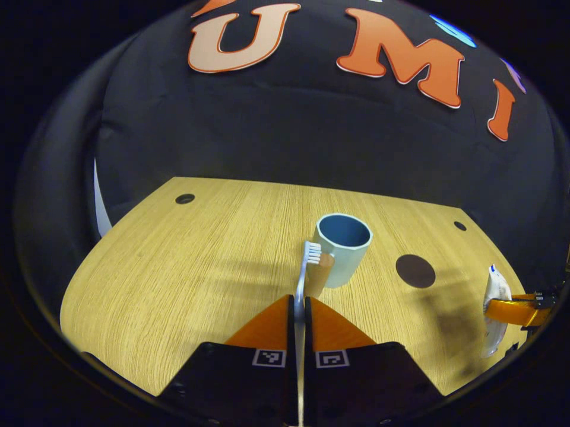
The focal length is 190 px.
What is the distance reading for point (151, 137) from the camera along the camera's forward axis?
46.7 cm

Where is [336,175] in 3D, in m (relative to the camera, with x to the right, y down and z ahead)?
(0.152, -0.129, 0.535)

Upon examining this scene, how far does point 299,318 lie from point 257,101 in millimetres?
507

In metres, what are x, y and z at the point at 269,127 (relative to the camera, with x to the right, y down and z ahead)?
(-0.045, -0.257, 0.455)

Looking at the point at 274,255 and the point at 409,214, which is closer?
the point at 274,255

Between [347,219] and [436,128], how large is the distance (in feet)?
1.575

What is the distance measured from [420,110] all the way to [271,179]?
1.670ft

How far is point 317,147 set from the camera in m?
0.484

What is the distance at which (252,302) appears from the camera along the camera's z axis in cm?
24.1

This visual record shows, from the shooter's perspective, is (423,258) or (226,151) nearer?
(423,258)

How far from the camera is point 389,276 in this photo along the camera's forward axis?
0.279 meters

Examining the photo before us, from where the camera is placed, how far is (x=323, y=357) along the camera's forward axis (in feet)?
0.190

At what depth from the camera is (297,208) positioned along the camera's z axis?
0.472m

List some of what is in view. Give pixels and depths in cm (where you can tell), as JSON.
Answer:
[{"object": "desk", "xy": [169, 261], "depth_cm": 29.0}, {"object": "toothbrush", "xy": [306, 267]}, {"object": "coaster", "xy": [415, 271], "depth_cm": 28.4}, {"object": "blue cup", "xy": [341, 248], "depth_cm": 20.7}]

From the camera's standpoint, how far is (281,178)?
56.2cm

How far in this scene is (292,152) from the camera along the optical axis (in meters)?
0.501

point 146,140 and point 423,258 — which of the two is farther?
point 146,140

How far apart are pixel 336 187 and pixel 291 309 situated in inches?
19.82
